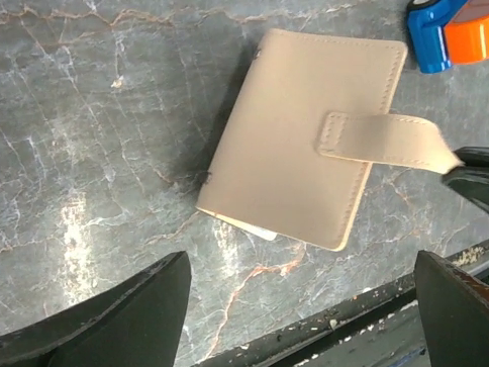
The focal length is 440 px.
1. Would a 6.9 inches advance of the TCP along its approach vector fall short of the holder seen at (296, 146)? Yes or no?
No.
